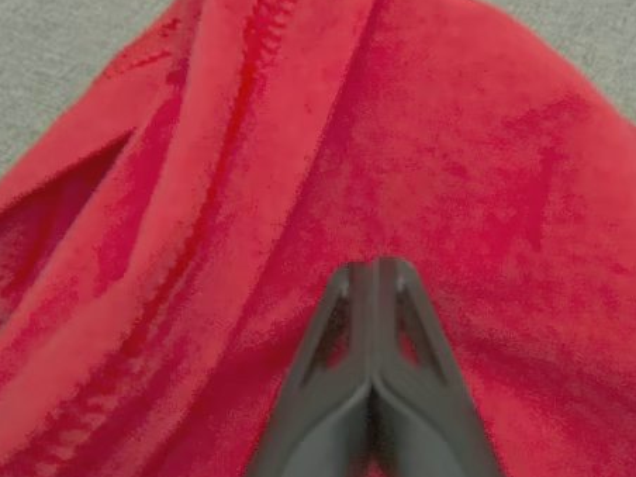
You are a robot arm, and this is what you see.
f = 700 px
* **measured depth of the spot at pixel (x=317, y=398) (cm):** 7.8
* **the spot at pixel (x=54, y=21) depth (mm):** 214
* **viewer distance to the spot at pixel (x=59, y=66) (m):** 0.199
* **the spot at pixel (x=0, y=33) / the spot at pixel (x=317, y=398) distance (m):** 0.182
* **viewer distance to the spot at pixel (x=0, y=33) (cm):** 21.1
